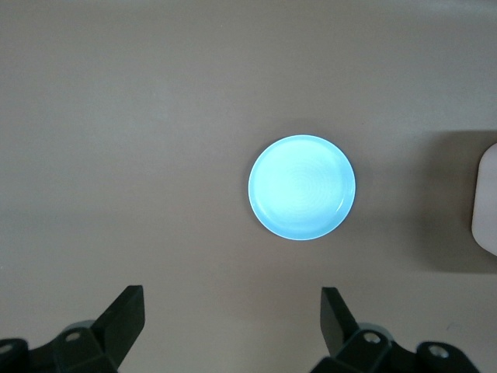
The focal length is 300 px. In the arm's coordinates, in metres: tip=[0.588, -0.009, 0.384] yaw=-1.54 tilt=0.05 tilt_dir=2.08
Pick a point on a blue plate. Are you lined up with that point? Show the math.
Blue plate: at (300, 180)
Spot straight below the gripper: (254, 201)
Gap right in the image ~ 0.082 m
Gap up in the image ~ 0.035 m
Image right, in the arm's axes = (cos(yaw), sin(yaw)) = (cos(-1.54), sin(-1.54)) = (0.031, -1.000)
Image up, in the arm's axes = (-sin(yaw), cos(yaw)) = (1.000, 0.031)
Move = gap right * image right + gap up * image up = 0.082 * (0.031, -1.000) + 0.035 * (1.000, 0.031) = (0.038, -0.081) m
New position = tip + move = (0.588, -0.009) + (0.038, -0.081) = (0.626, -0.090) m
Distance to move = sqrt(0.038**2 + (-0.081)**2) = 0.089 m
Lined up (within 0.02 m)? 0.089 >= 0.02, so no
